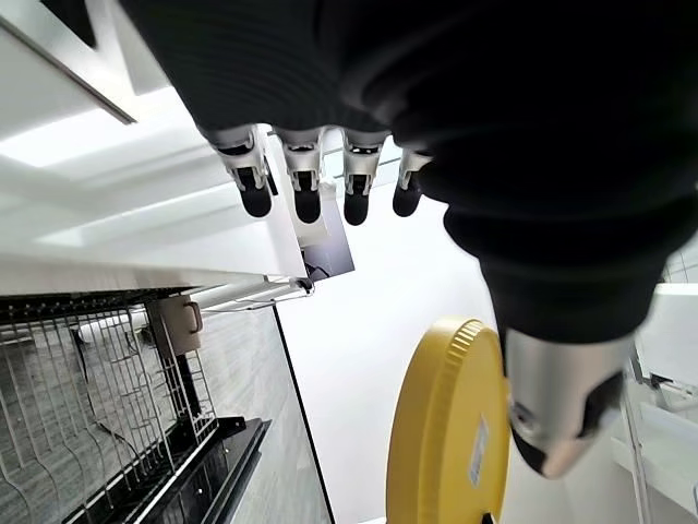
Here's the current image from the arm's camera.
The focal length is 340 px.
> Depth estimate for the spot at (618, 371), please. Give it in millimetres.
82 millimetres
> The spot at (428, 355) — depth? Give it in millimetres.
232 millimetres
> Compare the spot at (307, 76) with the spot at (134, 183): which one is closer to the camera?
the spot at (307, 76)
